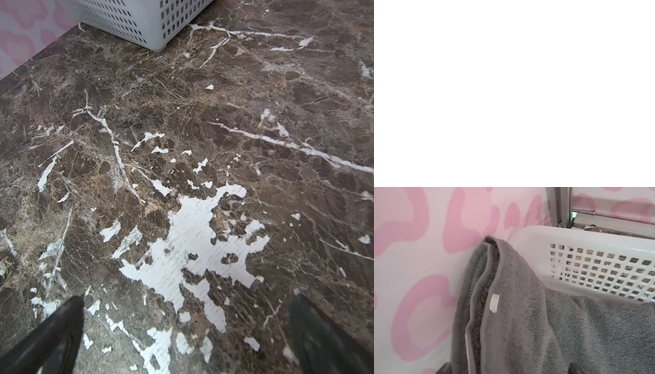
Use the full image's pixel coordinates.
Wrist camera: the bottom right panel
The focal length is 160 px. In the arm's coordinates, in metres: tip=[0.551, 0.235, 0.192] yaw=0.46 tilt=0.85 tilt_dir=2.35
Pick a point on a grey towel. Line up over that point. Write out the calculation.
Grey towel: pixel (647, 355)
Going straight down, the gripper lands at: (527, 361)
Gap right in the picture ≈ 0.120 m
Gap up in the picture ≈ 0.000 m
Picture right, in the arm's axes = (cos(yaw), sin(yaw)) = (cos(0.46), sin(0.46)) = (0.896, 0.444)
Picture up, in the arm's axes = (-sin(yaw), cos(yaw)) = (-0.444, 0.896)
Move = gap right · picture right + gap up · picture up = 0.120 · (0.896, 0.444) + 0.000 · (-0.444, 0.896) = (0.108, 0.053) m
Goal = tip + move = (0.551, 0.235) + (0.108, 0.053) = (0.659, 0.288) m
Distance to move = √(0.108² + 0.053²) = 0.120 m
Already lined up (within 0.02 m)? 0.120 ≥ 0.02, so no
